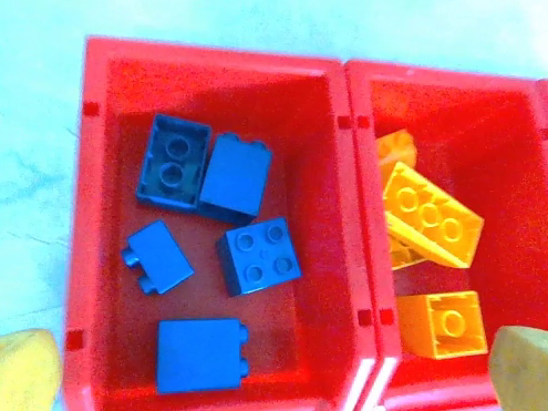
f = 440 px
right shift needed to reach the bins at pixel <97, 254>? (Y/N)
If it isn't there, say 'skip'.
N
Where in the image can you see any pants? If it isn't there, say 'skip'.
skip
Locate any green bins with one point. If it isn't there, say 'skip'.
skip
